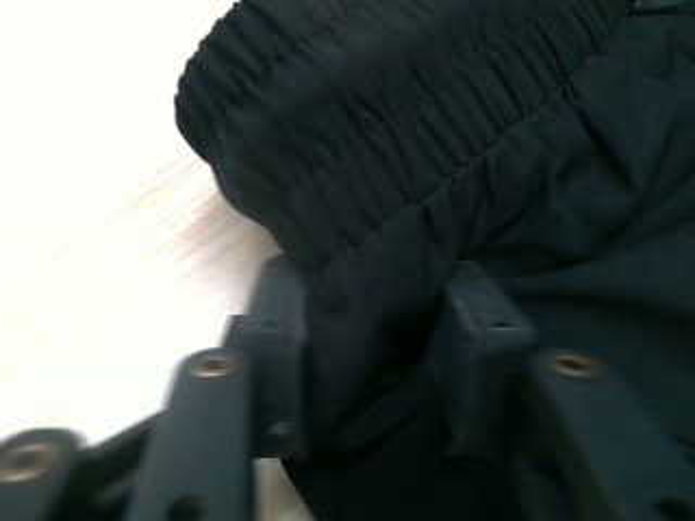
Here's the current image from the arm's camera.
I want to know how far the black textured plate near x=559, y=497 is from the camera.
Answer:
not found
